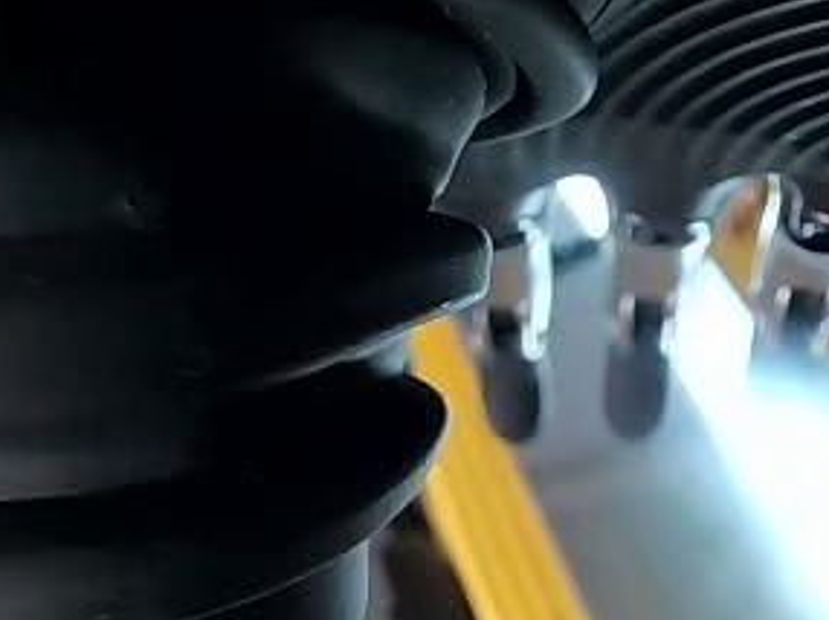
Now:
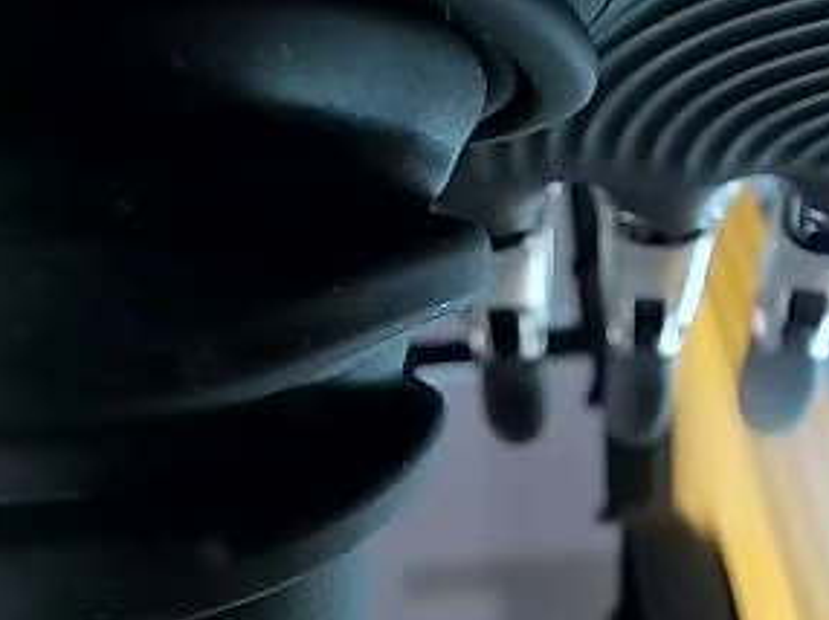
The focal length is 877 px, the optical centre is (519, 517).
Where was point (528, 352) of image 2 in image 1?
on the gripper
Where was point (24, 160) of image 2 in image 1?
on the gripper
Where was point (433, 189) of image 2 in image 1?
on the gripper
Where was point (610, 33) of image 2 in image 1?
on the gripper
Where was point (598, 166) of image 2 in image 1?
on the gripper
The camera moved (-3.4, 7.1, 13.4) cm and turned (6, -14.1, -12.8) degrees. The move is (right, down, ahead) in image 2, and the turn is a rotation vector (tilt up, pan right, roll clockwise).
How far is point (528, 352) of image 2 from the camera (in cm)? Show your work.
In image 1: it moves with the camera, so can't triangulate
Estimated depth ≈ 16.8 cm
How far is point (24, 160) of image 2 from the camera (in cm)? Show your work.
In image 1: it moves with the camera, so can't triangulate
Estimated depth ≈ 4.5 cm
